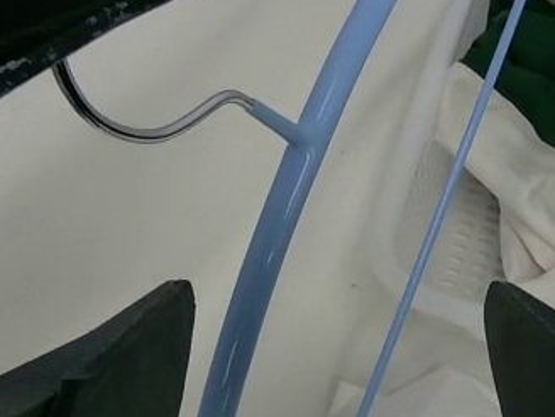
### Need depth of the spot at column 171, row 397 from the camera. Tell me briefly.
Its depth is about 5 inches.

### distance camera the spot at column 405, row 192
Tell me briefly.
About 14 inches.

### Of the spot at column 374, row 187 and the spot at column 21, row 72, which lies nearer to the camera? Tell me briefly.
The spot at column 21, row 72 is in front.

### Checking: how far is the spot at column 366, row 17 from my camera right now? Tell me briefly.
It's about 7 inches away.

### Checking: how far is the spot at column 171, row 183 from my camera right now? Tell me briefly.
19 inches from the camera.

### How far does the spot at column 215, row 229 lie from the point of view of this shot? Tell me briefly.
I'd estimate 18 inches.

